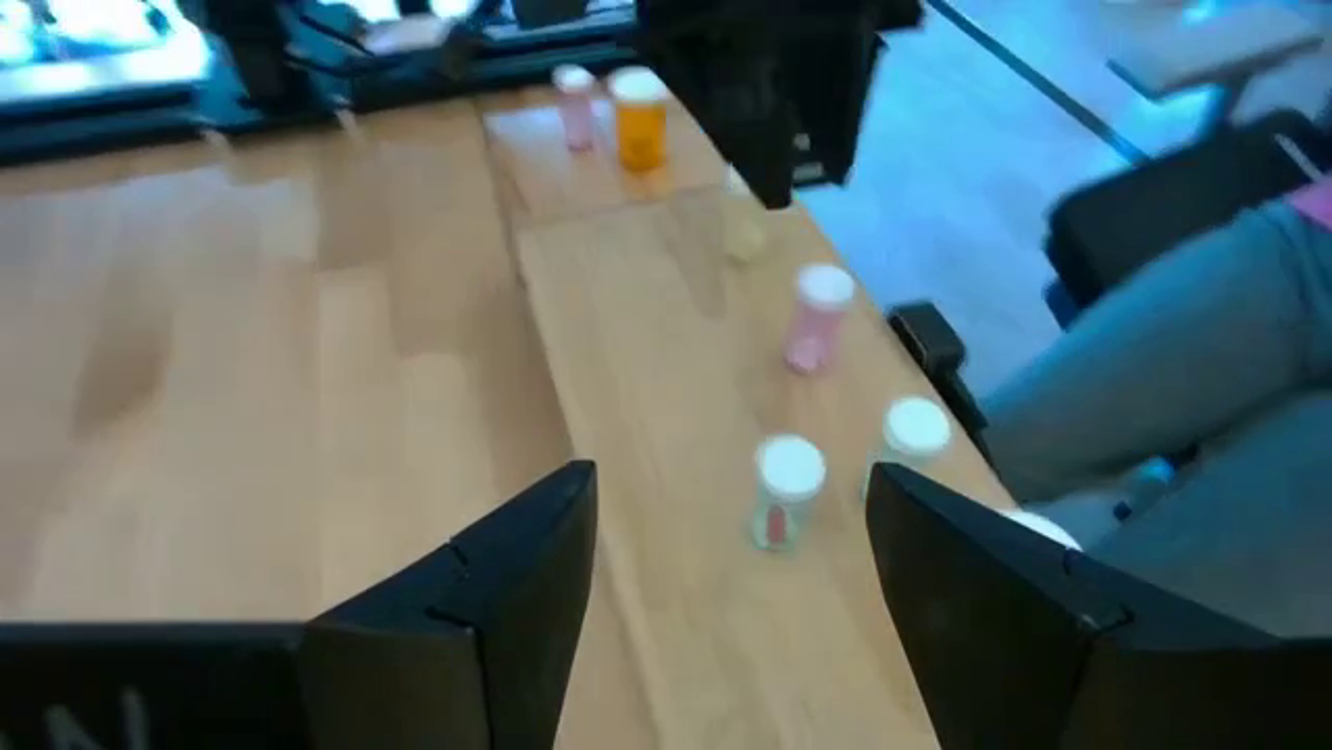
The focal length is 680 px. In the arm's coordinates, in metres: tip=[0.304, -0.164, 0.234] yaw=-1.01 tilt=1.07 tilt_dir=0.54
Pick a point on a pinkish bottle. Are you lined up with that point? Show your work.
Pinkish bottle: pixel (818, 319)
Spot straight below the gripper: below the picture
Error right in the picture ≈ 0.068 m
Error up in the picture ≈ 0.187 m
Picture right, in the arm's axes = (cos(yaw), sin(yaw)) = (cos(-1.01), sin(-1.01)) = (0.532, -0.847)
Picture up, in the arm's axes = (-sin(yaw), cos(yaw)) = (0.847, 0.532)
Move = error right × picture right + error up × picture up = 0.068 × (0.532, -0.847) + 0.187 × (0.847, 0.532) = (0.195, 0.042) m
Target = tip + move = (0.304, -0.164) + (0.195, 0.042) = (0.499, -0.122) m
Length of the move = √(0.195² + 0.042²) = 0.199 m
Lined up (within 0.02 m)? 0.199 ≥ 0.02, so no
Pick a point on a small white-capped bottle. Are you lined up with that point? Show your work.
Small white-capped bottle: pixel (787, 494)
Spot straight below the gripper: below the picture
Error right in the picture ≈ 0.040 m
Error up in the picture ≈ 0.084 m
Picture right, in the arm's axes = (cos(yaw), sin(yaw)) = (cos(-1.01), sin(-1.01)) = (0.532, -0.847)
Picture up, in the arm's axes = (-sin(yaw), cos(yaw)) = (0.847, 0.532)
Move = error right × picture right + error up × picture up = 0.040 × (0.532, -0.847) + 0.084 × (0.847, 0.532) = (0.092, 0.011) m
Target = tip + move = (0.304, -0.164) + (0.092, 0.011) = (0.396, -0.153) m
Length of the move = √(0.092² + 0.011²) = 0.093 m
Lined up (within 0.02 m)? 0.093 ≥ 0.02, so no
